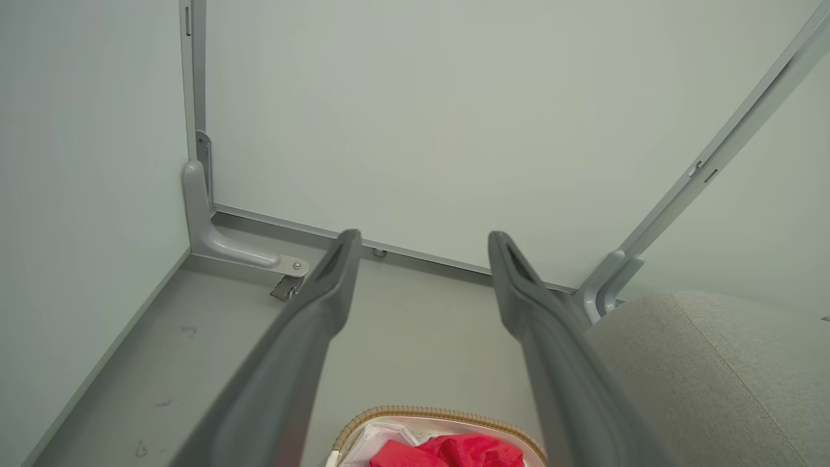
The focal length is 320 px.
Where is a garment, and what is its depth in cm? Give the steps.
Location: (456, 449)
Edge pixels: (380, 450), (520, 450)
Apparent span = 520 − 380 = 140 px
Actual span ≈ 19.0 cm
Depth = focal length × actual span / apparent span = 320 × 19.0 / 140 = 43.4 cm
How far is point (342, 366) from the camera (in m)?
0.574
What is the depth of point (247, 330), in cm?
56.9
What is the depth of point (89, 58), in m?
0.262
